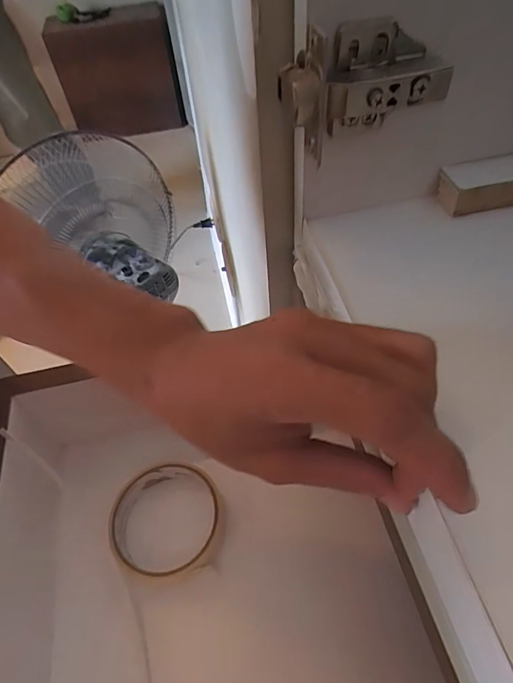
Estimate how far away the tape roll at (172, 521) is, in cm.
34.0
